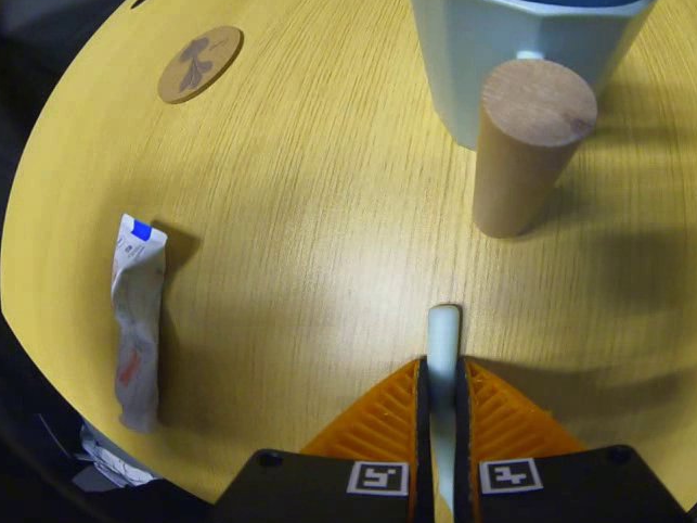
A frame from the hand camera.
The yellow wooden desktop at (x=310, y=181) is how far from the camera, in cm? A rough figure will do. 17 centimeters.
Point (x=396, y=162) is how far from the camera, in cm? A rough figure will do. 16 centimeters.
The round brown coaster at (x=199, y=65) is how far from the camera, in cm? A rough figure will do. 21 centimeters.
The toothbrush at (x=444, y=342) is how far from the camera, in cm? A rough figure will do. 14 centimeters.
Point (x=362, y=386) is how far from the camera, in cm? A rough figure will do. 15 centimeters.
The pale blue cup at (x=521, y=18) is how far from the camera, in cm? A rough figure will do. 5 centimeters.
